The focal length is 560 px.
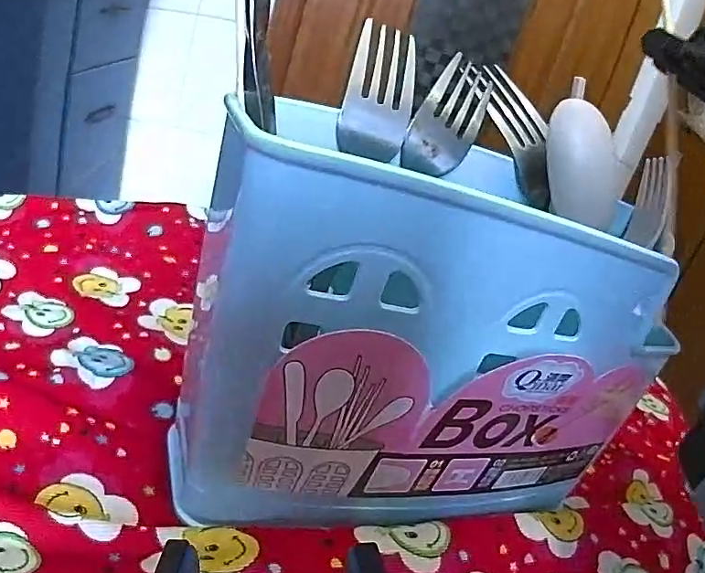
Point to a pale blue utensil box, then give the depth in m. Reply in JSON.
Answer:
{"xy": [426, 353], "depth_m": 0.159}

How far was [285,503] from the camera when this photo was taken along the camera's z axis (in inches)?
7.20

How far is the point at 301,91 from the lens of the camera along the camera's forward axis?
1.311 metres

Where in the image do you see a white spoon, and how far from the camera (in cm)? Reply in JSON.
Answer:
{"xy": [582, 161], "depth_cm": 18.1}

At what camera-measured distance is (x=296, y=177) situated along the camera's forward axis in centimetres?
12.7

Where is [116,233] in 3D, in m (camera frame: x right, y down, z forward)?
(-0.148, -0.039, 0.340)

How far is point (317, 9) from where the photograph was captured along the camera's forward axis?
121.2cm

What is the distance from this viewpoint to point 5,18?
61.6cm

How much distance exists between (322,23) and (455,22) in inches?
12.15

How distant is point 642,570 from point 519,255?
176 millimetres

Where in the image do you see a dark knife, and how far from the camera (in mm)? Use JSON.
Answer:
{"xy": [257, 5], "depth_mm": 154}

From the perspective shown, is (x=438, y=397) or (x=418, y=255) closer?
(x=418, y=255)

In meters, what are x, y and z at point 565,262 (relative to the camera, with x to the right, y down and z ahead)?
(0.061, -0.009, 0.155)

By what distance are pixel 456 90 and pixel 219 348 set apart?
0.126 meters

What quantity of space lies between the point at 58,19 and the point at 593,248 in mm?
934

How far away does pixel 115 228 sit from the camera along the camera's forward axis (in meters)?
0.343

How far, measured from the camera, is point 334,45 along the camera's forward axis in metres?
1.257

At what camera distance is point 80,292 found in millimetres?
287

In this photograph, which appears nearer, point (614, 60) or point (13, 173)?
point (13, 173)
